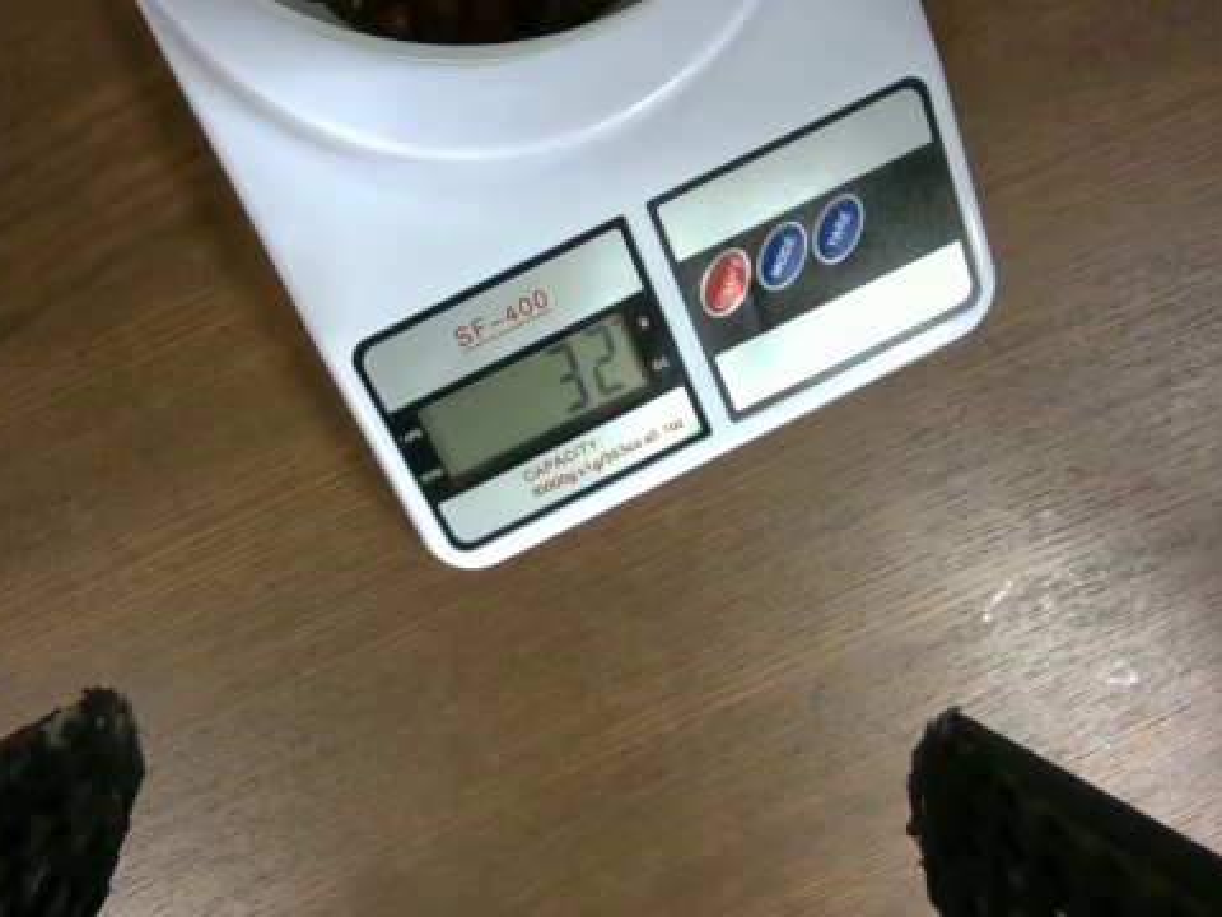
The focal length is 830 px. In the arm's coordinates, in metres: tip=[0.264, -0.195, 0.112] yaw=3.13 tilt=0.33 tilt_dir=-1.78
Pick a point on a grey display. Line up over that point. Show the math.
Grey display: at (576, 378)
Where the gripper would land: (507, 545)
Error right in the picture ≈ 0.016 m
Error up in the picture ≈ 0.040 m
Picture right, in the arm's axes = (cos(yaw), sin(yaw)) = (cos(3.13), sin(3.13)) = (-1.000, 0.012)
Picture up, in the arm's axes = (-sin(yaw), cos(yaw)) = (-0.012, -1.000)
Move = error right * picture right + error up * picture up = 0.016 * (-1.000, 0.012) + 0.040 * (-0.012, -1.000) = (-0.016, -0.040) m
New position = tip + move = (0.264, -0.195) + (-0.016, -0.040) = (0.248, -0.235) m
Length of the move = sqrt((-0.016)^2 + (-0.040)^2) = 0.043 m
Lined up to begin with (within 0.02 m)? 0.043 >= 0.02, so no
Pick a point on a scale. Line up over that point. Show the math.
Scale: at (622, 230)
Where the gripper would land: (507, 545)
Error right in the picture ≈ 0.024 m
Error up in the picture ≈ 0.073 m
Picture right, in the arm's axes = (cos(yaw), sin(yaw)) = (cos(3.13), sin(3.13)) = (-1.000, 0.012)
Picture up, in the arm's axes = (-sin(yaw), cos(yaw)) = (-0.012, -1.000)
Move = error right * picture right + error up * picture up = 0.024 * (-1.000, 0.012) + 0.073 * (-0.012, -1.000) = (-0.025, -0.073) m
New position = tip + move = (0.264, -0.195) + (-0.025, -0.073) = (0.239, -0.268) m
Length of the move = sqrt((-0.025)^2 + (-0.073)^2) = 0.077 m
Lined up to begin with (within 0.02 m)? 0.077 >= 0.02, so no
